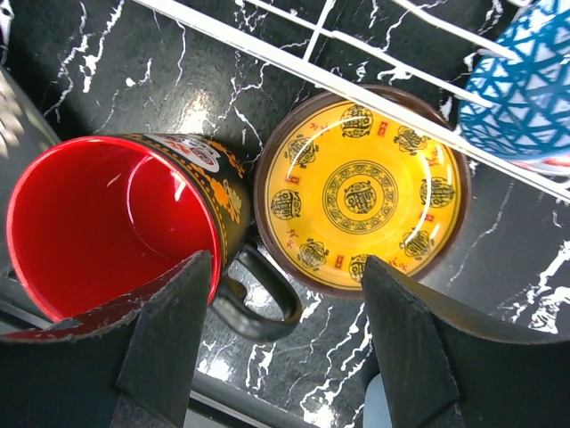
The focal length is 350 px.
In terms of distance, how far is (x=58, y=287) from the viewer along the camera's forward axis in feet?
0.592

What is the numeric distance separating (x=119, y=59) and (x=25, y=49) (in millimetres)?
70

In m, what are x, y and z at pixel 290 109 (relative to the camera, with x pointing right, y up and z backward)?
(0.002, 0.077, -0.249)

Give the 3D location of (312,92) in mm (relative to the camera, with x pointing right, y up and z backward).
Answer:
(17, 88, -245)

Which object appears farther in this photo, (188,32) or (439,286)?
(439,286)

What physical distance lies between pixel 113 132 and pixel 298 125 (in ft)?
0.460

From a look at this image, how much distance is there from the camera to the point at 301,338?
11.51 inches

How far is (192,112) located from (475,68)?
0.622 feet

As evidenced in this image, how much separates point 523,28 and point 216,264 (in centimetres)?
21.7

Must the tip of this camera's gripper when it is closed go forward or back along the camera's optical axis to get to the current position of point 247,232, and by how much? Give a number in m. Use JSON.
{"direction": "forward", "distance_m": 0.089}

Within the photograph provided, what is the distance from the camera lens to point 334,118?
23.9cm

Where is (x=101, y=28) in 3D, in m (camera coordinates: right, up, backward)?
(-0.132, 0.133, -0.243)

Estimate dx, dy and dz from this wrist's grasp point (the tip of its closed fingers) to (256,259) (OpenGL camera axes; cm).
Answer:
(-2.0, -1.0, -9.7)

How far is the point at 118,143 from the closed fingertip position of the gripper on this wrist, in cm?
8.8

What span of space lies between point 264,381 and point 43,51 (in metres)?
0.312

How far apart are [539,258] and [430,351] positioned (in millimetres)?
246

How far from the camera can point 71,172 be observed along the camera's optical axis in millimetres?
177

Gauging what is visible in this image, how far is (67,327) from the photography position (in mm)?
75

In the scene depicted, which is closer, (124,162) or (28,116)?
(124,162)

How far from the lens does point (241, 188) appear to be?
0.225 metres

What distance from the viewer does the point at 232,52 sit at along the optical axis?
24.2cm

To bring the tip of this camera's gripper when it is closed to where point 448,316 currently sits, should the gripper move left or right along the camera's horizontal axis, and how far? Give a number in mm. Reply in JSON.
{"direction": "right", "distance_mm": 39}

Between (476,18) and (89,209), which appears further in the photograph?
(476,18)

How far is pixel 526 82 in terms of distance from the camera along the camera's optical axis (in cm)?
20.6

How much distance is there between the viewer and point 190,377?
11.9 cm

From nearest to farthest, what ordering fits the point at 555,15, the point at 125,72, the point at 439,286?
the point at 555,15, the point at 125,72, the point at 439,286

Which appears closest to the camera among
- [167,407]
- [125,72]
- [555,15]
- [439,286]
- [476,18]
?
[167,407]
